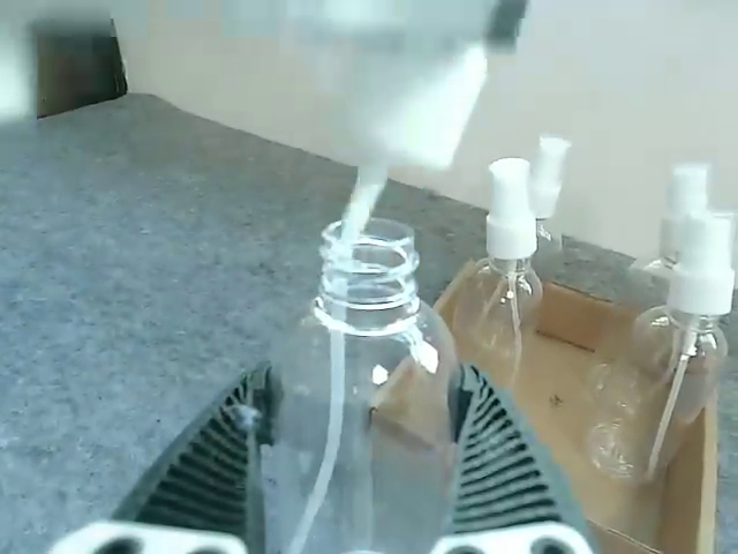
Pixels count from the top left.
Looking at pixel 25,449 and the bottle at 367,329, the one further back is pixel 25,449.
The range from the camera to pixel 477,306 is 26.0 centimeters.
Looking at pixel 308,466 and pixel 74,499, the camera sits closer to pixel 308,466.
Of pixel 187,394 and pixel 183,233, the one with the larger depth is pixel 183,233.
